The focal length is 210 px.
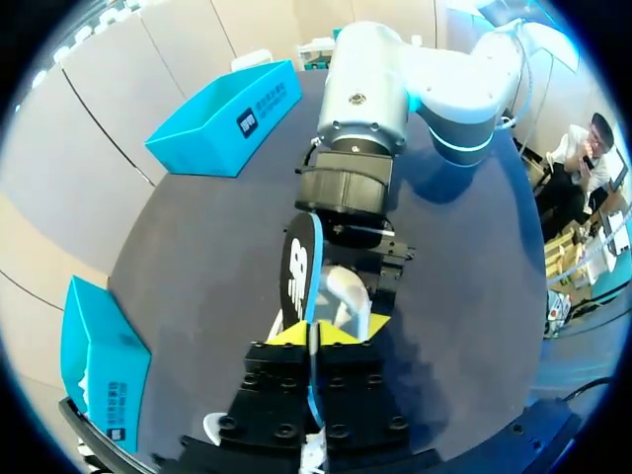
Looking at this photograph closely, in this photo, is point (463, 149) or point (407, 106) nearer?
point (407, 106)

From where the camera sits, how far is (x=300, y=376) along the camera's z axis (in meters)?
0.071

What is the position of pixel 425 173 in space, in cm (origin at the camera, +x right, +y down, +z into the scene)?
(19.7, -12.2, 32.1)

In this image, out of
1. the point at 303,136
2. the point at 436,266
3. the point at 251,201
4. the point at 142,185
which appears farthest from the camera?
the point at 142,185

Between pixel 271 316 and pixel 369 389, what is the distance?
0.226 m

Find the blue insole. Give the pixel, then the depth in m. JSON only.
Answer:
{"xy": [298, 272], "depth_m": 0.132}

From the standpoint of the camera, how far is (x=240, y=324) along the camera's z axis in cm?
27.0

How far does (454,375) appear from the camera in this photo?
179 mm

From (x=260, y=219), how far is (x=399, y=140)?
25.2cm

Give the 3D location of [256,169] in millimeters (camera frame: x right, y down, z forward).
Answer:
(-122, -152, 408)

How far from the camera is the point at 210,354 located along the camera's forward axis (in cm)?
25.5

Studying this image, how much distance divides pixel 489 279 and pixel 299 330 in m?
0.286

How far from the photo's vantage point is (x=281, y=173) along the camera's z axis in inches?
15.15

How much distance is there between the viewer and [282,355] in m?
0.080

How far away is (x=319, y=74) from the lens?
2.059ft

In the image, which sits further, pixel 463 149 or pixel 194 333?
pixel 194 333

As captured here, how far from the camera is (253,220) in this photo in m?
0.347

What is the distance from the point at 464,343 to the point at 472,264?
113mm
